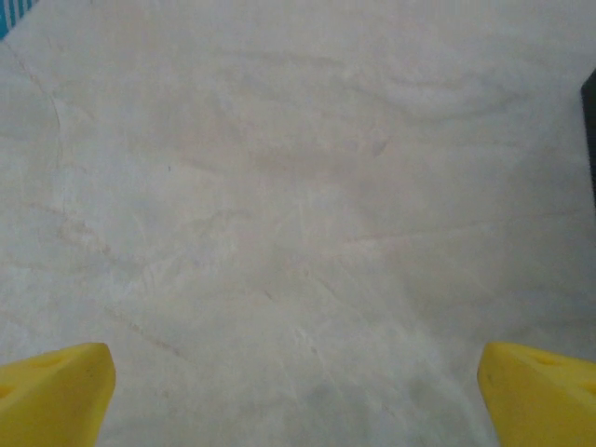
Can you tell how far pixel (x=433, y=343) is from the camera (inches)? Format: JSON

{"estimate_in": 5.3}

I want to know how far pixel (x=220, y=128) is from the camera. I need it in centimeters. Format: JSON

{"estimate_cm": 19.2}

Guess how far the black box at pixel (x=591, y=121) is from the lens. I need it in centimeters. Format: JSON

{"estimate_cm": 17.2}

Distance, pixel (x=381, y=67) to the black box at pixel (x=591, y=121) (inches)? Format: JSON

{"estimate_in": 4.2}

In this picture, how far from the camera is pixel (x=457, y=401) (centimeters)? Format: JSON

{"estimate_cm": 12.5}

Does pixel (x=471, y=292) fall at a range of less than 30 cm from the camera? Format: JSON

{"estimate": true}

